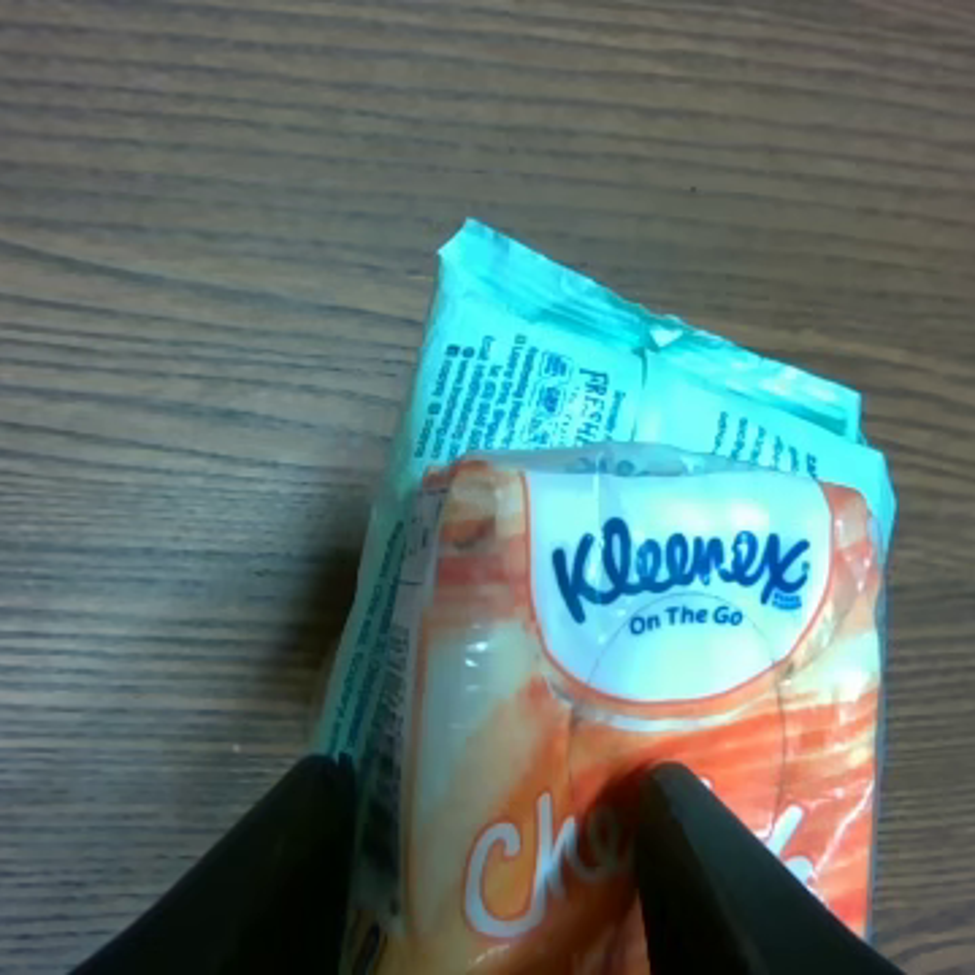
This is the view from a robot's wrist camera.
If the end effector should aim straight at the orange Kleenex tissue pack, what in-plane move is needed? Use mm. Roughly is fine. 11 mm to the right and 23 mm up
